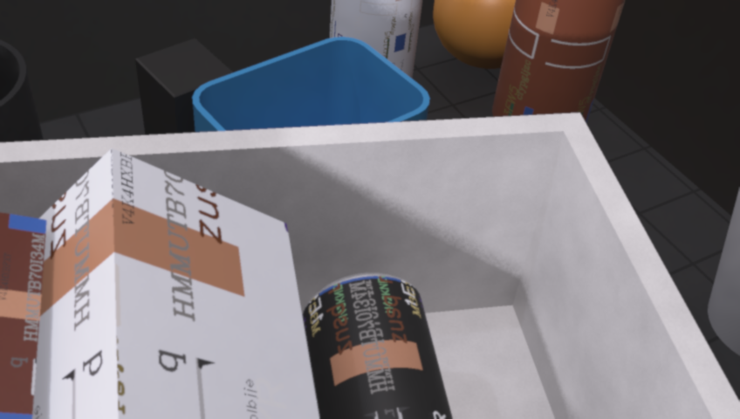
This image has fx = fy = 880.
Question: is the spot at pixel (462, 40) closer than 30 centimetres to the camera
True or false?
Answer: False

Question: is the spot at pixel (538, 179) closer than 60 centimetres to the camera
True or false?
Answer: True

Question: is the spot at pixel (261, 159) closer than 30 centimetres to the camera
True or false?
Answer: False

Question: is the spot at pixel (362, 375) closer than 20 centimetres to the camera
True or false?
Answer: False

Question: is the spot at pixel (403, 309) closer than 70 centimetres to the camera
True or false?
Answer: True

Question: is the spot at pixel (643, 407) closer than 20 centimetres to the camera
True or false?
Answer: False

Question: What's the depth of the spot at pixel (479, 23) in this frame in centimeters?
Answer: Roughly 57.0 centimetres

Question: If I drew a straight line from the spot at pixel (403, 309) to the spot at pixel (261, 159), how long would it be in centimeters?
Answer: Roughly 8.4 centimetres

